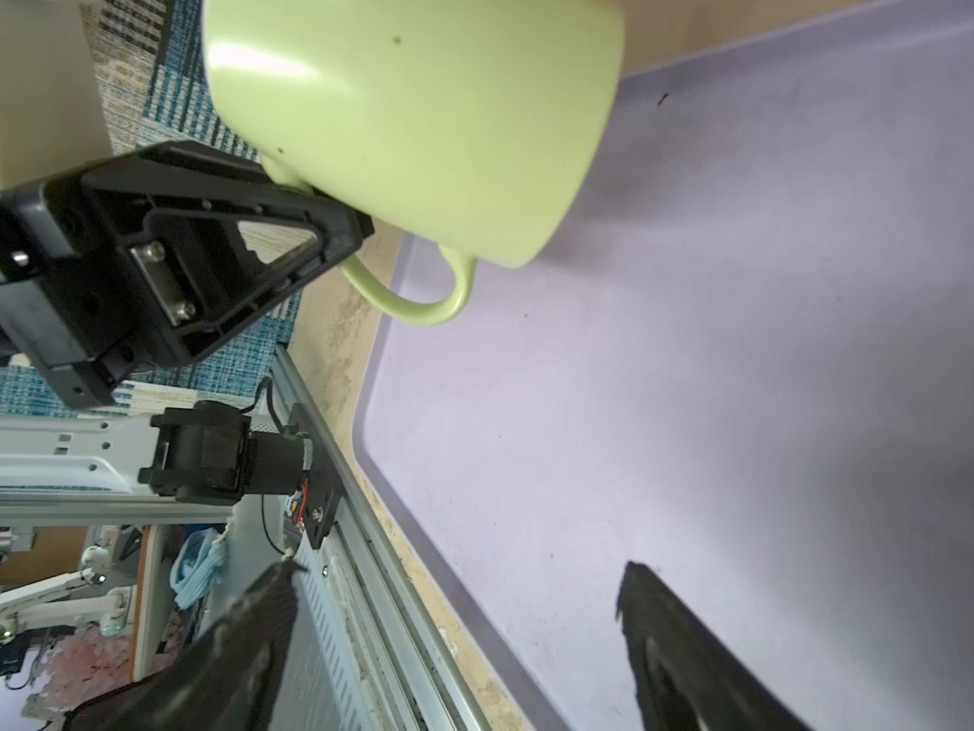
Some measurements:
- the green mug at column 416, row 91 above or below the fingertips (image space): Above
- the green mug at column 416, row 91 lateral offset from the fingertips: Left: 0.9 centimetres
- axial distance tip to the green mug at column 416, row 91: 6.2 centimetres
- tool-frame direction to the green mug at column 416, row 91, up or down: Up
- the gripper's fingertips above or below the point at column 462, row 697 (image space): Above
